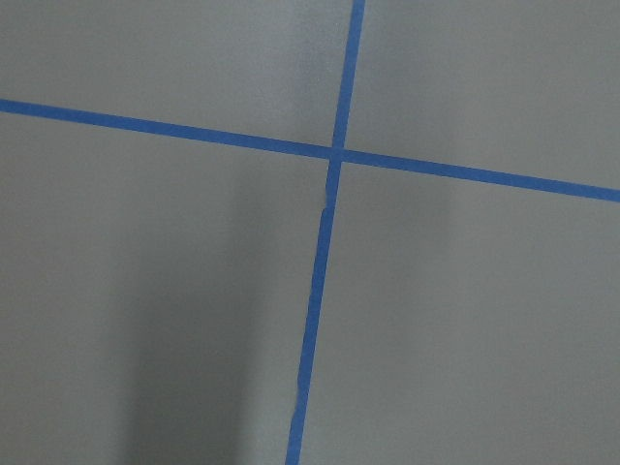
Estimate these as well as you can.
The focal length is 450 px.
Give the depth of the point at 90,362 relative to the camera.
13.3 in
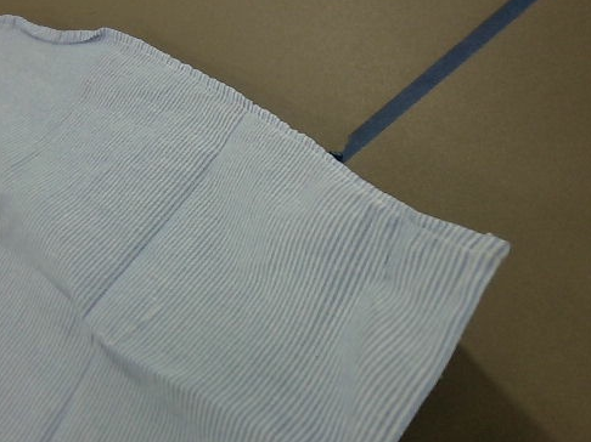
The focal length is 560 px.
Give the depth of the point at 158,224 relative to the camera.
10.8 in
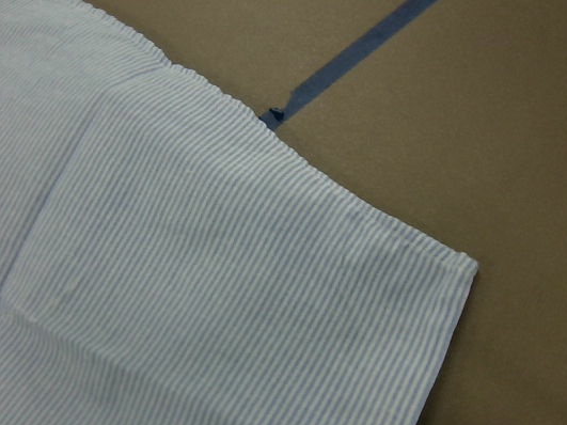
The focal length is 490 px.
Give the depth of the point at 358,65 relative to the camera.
8.3 in
